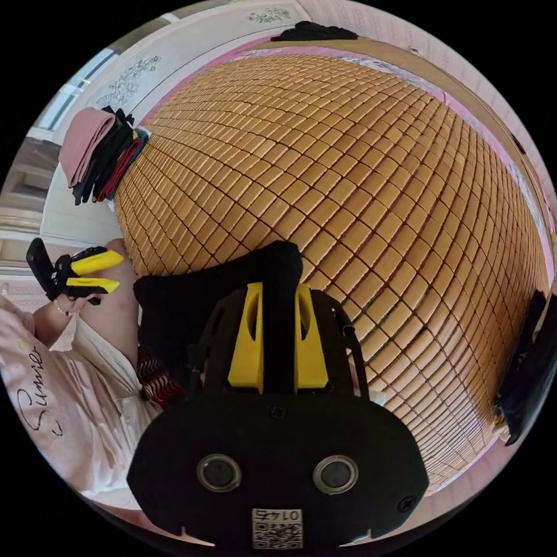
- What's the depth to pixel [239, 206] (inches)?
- ~7.5 inches
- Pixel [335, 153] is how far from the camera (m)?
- ~0.161 meters
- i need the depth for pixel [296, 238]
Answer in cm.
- ~17.3 centimeters
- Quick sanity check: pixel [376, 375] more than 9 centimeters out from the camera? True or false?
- True
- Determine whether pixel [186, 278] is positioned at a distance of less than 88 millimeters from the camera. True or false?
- False
